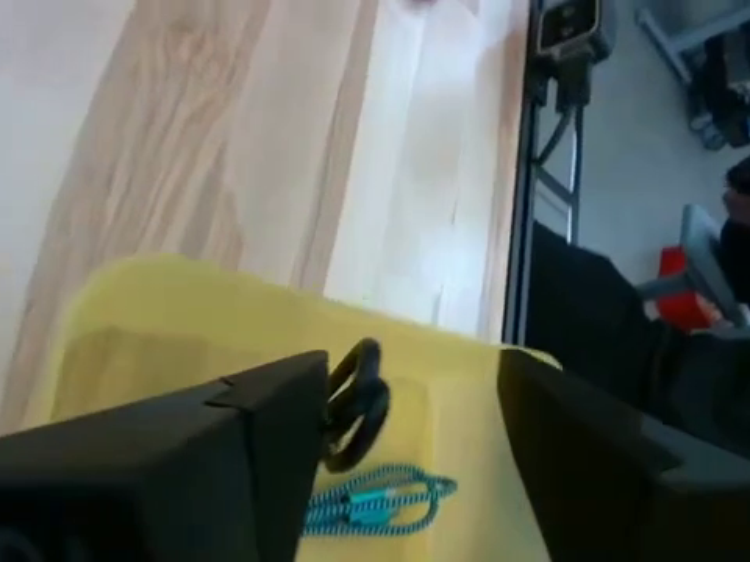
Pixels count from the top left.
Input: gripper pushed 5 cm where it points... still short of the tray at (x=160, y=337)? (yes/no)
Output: yes
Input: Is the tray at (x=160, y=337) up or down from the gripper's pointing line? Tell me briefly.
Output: Move the gripper down.
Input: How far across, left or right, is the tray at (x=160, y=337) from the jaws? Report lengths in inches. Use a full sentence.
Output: Taken left-right from the claw, the tray at (x=160, y=337) is located 3.2 in to the left.
